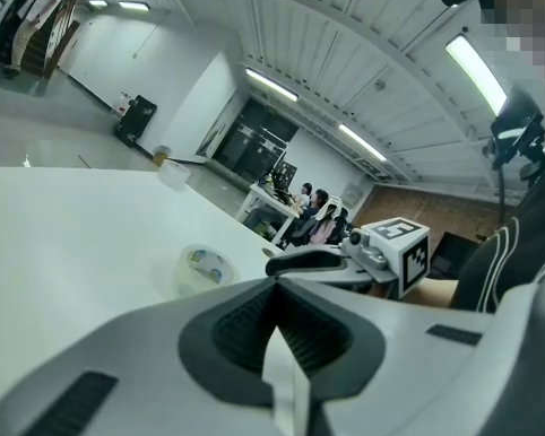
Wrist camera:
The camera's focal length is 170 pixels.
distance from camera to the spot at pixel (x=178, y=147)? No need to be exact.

The spot at pixel (x=178, y=147) sits about 9 ft away.

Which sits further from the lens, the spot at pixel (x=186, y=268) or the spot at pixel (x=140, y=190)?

Probably the spot at pixel (x=140, y=190).

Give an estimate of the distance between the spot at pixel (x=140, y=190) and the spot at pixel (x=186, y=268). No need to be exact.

About 1 ft, straight-line.

